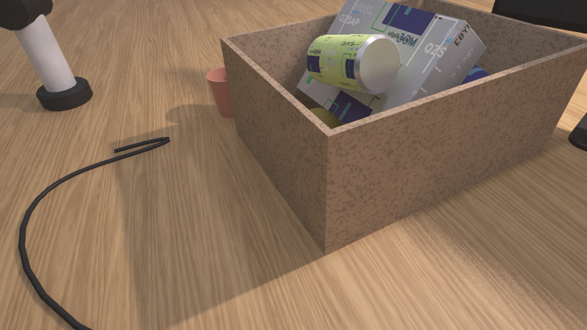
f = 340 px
- So how far is the can at [354, 61] from point [488, 82]? I need it in centimeters. Return JSON.
- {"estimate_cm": 14.2}
- What's the depth of point [21, 249] in this frame? I need it in centimeters. Return JSON.
- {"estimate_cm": 41.6}
- What's the distance to the can at [354, 61] from the camera position? I need it in centimeters. Return JSON.
- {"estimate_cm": 37.2}
- What's the 3D distance point [356, 25] to point [316, 237]? I need it in centimeters. Return JSON.
- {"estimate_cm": 31.8}
- Judging from the image, how far is point [416, 111] from point [274, 108]? I need it in centimeters. Return JSON.
- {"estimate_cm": 15.4}
